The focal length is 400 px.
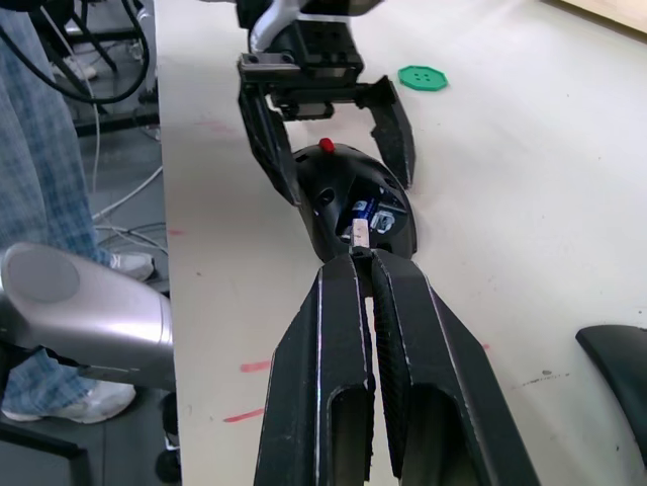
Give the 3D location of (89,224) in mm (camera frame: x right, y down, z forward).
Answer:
(-597, -36, 991)

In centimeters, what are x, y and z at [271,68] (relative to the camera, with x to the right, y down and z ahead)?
(-3.0, -9.3, 21.6)

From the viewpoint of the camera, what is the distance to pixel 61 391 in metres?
0.805

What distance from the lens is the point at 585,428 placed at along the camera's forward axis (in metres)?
0.167

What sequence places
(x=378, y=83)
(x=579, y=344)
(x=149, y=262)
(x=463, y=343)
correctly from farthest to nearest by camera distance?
1. (x=149, y=262)
2. (x=378, y=83)
3. (x=579, y=344)
4. (x=463, y=343)

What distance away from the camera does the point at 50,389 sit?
2.618 feet

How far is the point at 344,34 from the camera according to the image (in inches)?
9.07

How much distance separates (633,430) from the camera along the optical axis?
15.7 centimetres

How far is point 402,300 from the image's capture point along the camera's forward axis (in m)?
0.071

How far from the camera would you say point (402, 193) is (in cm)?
22.2

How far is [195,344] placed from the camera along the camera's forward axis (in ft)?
0.611

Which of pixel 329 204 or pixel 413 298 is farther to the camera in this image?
pixel 329 204

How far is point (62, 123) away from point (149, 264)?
456 millimetres

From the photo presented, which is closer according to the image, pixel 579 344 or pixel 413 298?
pixel 413 298

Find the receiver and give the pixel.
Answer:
(361,234)

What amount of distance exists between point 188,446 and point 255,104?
168 millimetres

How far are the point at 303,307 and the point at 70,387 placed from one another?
952 millimetres

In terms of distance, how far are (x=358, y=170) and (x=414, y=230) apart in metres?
0.046
